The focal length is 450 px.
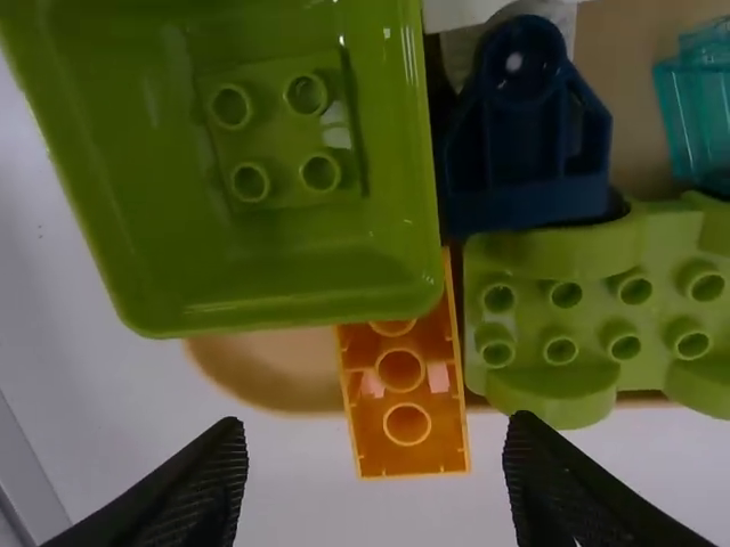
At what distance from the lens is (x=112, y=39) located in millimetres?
79

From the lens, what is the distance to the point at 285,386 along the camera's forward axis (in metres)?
0.149

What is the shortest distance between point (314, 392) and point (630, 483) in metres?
0.127

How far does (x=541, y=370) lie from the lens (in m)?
0.113

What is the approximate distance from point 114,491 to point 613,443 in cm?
20.2

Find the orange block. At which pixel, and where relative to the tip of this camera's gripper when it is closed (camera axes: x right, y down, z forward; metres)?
(405, 438), offset (0.008, 0.009, 0.025)

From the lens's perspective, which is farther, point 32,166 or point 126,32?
point 32,166

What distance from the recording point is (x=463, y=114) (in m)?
0.081

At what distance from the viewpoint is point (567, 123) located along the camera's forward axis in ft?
0.266

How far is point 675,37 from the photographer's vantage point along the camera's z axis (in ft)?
0.338

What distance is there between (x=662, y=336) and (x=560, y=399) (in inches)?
1.23

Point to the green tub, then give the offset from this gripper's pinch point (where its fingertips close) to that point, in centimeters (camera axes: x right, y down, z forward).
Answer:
(371,302), offset (-0.1, -3.0, -0.8)

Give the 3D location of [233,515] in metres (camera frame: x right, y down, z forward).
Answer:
(-0.028, 0.047, 0.087)

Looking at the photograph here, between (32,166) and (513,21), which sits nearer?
(513,21)

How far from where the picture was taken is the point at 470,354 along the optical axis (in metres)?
0.116

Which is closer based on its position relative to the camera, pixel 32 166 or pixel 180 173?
pixel 180 173

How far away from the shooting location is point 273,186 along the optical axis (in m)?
0.101

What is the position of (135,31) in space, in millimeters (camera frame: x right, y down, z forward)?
(-44, -46, 82)

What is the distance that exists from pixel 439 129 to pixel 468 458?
0.086 metres
